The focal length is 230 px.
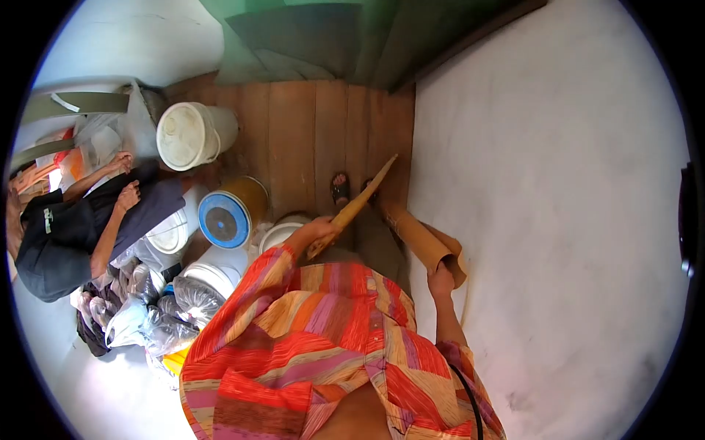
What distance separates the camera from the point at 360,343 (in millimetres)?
238

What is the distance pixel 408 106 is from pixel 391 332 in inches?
44.08

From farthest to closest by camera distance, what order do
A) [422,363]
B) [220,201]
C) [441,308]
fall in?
[220,201], [441,308], [422,363]

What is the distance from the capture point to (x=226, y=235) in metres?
0.992

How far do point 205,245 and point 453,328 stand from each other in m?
1.564

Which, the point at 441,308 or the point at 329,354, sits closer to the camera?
the point at 329,354

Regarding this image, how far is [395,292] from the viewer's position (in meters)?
0.555

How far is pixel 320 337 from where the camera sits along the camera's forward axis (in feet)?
0.720

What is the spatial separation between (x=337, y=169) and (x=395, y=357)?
1.051m

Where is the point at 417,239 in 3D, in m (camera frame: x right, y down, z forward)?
(0.233, 0.068, 0.783)

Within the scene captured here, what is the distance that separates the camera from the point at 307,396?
0.138m

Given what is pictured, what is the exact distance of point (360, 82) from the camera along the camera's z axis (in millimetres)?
968

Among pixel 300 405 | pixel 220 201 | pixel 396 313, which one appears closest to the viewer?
pixel 300 405

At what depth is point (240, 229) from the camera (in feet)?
3.170

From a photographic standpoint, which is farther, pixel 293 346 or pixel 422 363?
pixel 422 363

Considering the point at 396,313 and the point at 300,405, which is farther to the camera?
the point at 396,313

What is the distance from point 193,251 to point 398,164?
5.003 feet

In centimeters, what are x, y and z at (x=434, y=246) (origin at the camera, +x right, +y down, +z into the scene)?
(26.8, 8.3, 70.1)

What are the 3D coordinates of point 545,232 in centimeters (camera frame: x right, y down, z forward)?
(39.8, 2.5, 33.7)

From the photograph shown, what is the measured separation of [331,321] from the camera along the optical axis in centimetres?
25.3

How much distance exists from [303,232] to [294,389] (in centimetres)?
42.7

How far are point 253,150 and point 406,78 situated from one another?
0.877 m

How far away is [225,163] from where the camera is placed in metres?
1.130
